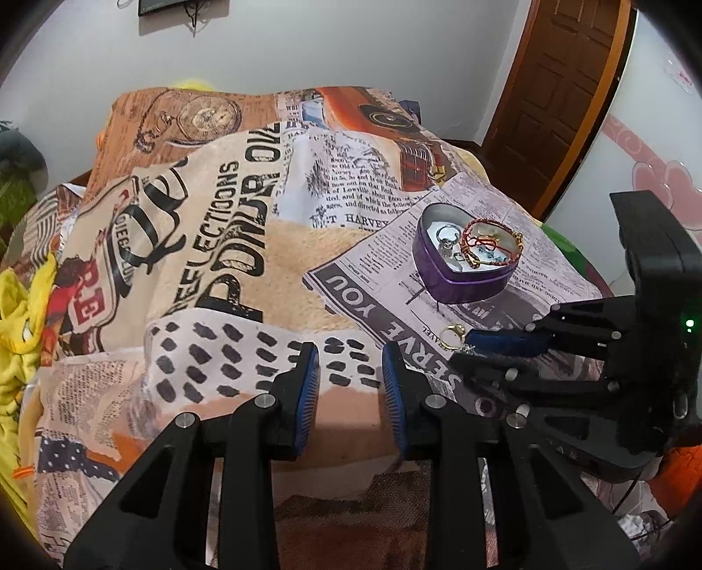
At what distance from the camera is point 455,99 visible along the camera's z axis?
1.479m

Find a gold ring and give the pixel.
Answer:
[452, 336]

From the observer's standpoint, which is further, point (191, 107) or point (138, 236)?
point (191, 107)

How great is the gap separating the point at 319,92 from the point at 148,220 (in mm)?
618

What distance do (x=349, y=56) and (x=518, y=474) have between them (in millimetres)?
1552

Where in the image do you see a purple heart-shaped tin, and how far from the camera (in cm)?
[464, 287], 19.1 cm

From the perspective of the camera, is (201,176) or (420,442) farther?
(201,176)

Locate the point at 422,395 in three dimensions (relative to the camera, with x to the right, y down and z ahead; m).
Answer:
(0.024, 0.038, 0.083)

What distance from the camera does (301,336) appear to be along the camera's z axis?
0.159 metres

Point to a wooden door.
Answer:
[556,92]

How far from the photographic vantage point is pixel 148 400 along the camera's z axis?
0.088 metres

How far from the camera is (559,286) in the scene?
22.0 cm

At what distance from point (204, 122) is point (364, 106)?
0.390 m

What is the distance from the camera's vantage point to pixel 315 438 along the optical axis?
103 millimetres

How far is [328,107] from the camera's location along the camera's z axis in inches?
22.17

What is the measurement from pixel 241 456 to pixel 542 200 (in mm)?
1371

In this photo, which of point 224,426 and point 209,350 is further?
point 209,350

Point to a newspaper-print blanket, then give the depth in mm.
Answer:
(228, 245), 168 mm

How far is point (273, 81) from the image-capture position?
3.260 feet

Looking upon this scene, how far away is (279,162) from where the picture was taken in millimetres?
269

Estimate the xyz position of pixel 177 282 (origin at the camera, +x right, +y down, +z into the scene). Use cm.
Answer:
(-11.8, 0.0, 15.6)
